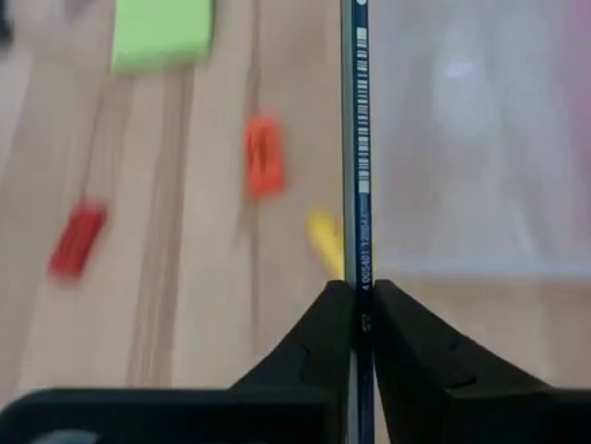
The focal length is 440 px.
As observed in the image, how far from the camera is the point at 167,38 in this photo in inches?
12.49

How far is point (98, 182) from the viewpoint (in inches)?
11.58

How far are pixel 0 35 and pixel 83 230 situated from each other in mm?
216

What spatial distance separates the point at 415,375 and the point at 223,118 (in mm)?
249

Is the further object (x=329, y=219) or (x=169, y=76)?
(x=169, y=76)

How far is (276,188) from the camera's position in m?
0.26

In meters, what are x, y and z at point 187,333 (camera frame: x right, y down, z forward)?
(-0.059, 0.061, 0.240)

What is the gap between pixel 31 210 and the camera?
0.30m

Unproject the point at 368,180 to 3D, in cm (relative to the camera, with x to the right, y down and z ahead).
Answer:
(1.7, -1.0, 10.0)

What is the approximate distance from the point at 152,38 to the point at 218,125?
0.09 metres

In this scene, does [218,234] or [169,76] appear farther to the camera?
[169,76]

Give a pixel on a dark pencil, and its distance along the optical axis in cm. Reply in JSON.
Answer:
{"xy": [350, 138], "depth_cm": 10.0}

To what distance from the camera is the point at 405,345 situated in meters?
0.07

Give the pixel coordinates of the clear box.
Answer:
(515, 153)

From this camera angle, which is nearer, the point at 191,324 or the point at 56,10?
the point at 191,324

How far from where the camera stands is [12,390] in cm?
25.2

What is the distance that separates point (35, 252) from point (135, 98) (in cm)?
12.3

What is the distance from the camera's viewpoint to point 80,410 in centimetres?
3.5

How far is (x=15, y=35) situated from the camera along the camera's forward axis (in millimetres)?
373
